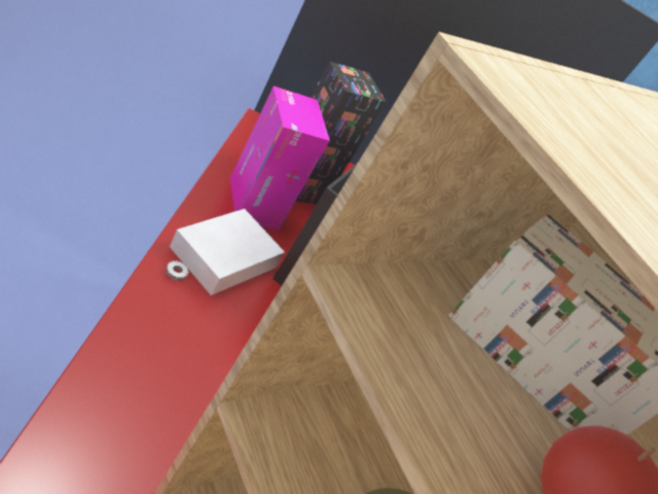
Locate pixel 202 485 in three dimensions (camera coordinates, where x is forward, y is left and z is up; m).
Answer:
(0.619, 0.122, -0.229)

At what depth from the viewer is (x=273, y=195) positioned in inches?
35.77

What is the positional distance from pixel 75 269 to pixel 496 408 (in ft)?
5.41

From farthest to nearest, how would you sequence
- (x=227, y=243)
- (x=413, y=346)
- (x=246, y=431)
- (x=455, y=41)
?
(x=227, y=243) → (x=246, y=431) → (x=413, y=346) → (x=455, y=41)

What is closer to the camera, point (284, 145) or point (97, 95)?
point (284, 145)

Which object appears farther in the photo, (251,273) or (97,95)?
(97,95)

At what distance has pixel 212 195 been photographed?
3.110 ft

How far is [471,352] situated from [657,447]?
5.85 inches

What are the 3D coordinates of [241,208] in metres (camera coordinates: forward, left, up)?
(0.919, 0.125, 0.055)

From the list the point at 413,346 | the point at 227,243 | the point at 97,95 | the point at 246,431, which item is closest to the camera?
the point at 413,346

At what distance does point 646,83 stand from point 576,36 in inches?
21.89

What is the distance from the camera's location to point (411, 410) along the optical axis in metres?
0.36

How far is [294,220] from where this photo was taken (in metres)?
0.99

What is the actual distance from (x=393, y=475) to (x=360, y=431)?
4.4 cm

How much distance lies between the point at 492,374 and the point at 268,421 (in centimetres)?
18.8

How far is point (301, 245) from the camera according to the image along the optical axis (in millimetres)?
834

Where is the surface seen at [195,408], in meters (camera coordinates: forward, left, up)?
(0.686, 0.142, -0.171)

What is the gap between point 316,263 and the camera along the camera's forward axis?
16.05 inches

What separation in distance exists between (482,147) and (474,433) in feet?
0.55

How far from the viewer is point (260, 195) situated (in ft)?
2.96

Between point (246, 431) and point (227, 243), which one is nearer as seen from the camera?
point (246, 431)

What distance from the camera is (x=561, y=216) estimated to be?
1.669ft

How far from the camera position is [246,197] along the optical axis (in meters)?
0.91
